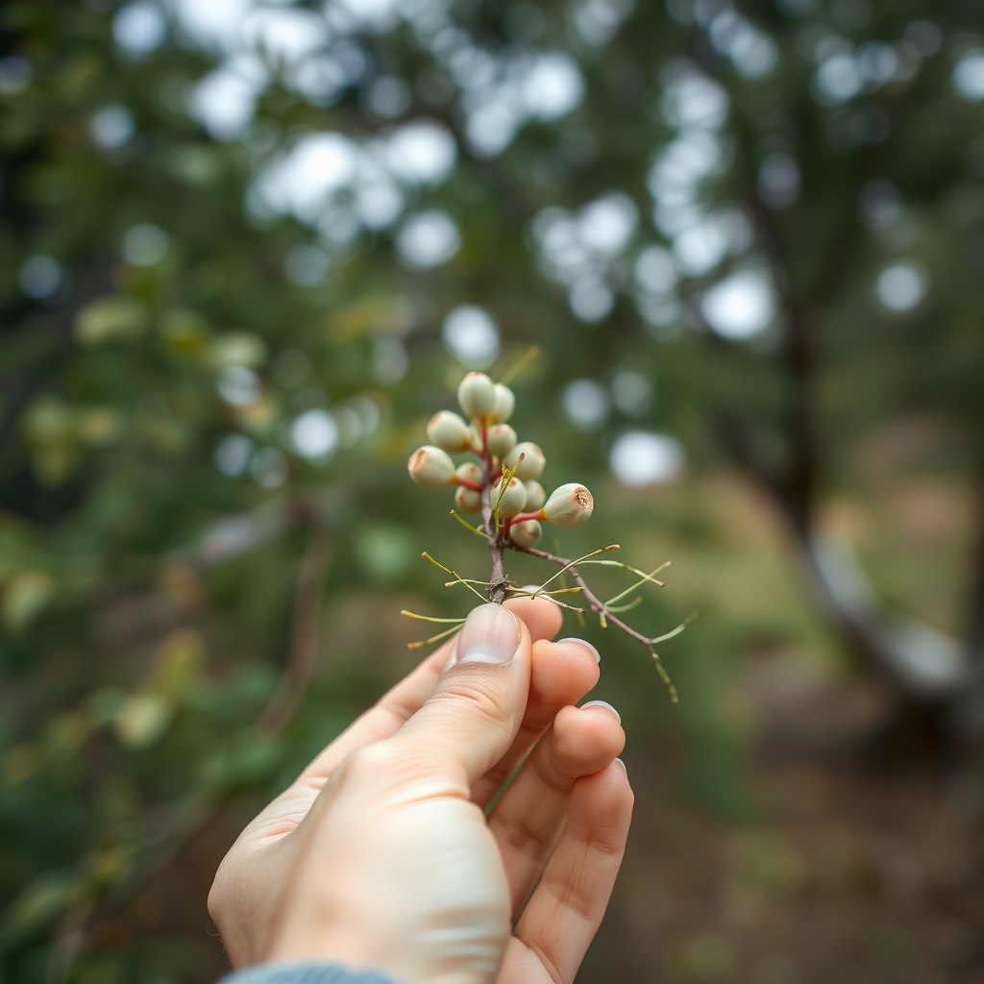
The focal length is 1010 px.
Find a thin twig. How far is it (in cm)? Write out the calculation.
Position in the image: (602, 608)
Edges: (509, 543), (677, 697)
Apparent size = sqrt((677 - 509)^2 + (697 - 543)^2) = 228 px
Actual size ≈ 6.2 cm
Distance = focal length * actual size / apparent size = 1010 * 6.2 / 228 = 27.5 cm
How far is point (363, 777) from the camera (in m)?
0.249
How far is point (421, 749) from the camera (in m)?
0.256
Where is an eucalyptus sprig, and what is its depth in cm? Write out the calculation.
Position in the image: (518, 507)
Edges: (441, 410), (674, 702)
Apparent size = sqrt((674 - 441)^2 + (702 - 410)^2) = 374 px
Actual size ≈ 10.5 cm
Distance = focal length * actual size / apparent size = 1010 * 10.5 / 374 = 28.4 cm
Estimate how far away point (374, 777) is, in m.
0.249
